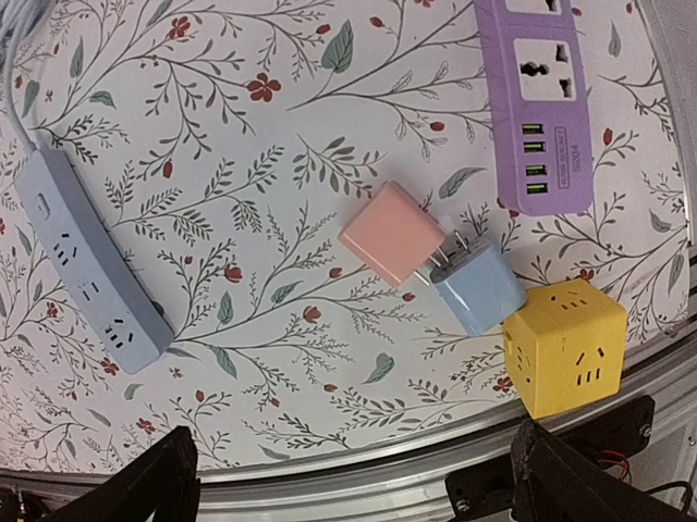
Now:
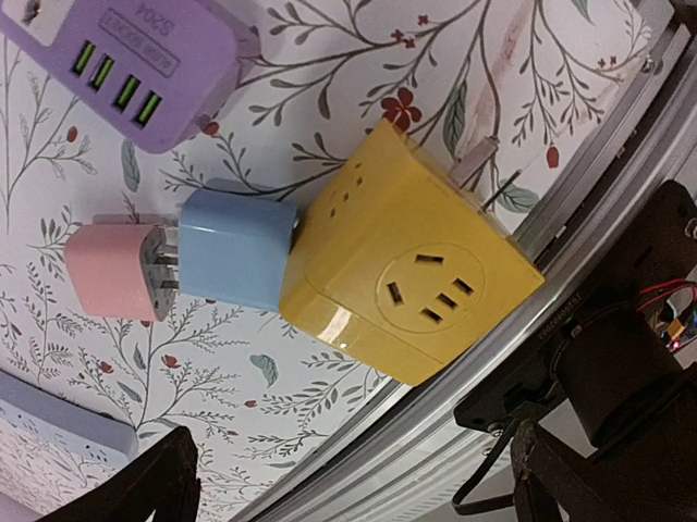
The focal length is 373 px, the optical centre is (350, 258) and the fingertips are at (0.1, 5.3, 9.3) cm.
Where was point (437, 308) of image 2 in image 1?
[583, 377]
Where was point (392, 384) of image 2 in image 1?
[436, 430]
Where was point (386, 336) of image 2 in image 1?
[558, 378]
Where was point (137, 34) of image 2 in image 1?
[565, 155]
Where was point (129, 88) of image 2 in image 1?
[536, 168]
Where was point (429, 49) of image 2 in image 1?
[612, 262]
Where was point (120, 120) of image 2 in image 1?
[519, 175]
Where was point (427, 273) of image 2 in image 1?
[596, 358]
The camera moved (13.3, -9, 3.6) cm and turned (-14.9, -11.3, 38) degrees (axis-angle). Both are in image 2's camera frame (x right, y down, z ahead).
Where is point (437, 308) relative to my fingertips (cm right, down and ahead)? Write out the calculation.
Match in image 1: (583, 377)
Lens distortion: too large to triangulate
Estimated depth ≈ 10.3 cm
Right of the camera = (x - centre x) · depth / focal length = (437 - 350) · 10.3 / 373 = 2.4 cm
Down from the camera = (y - centre y) · depth / focal length = (308 - 258) · 10.3 / 373 = 1.4 cm
Offset = (right, down, depth) - fingertips = (2.4, 1.4, 10.3) - (0.1, 5.3, 9.3) = (2.3, -3.9, 1.0) cm
Between the fingers? no
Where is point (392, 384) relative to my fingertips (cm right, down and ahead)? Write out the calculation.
Match in image 1: (436, 430)
Lens distortion: too large to triangulate
Estimated depth ≈ 21.0 cm
Right of the camera ≈ 2.5 cm
Down from the camera ≈ 7.4 cm
Offset = (right, down, depth) - fingertips = (2.5, 7.4, 21.0) - (0.1, 5.3, 9.3) = (2.4, 2.1, 11.7) cm
Between the fingers? no
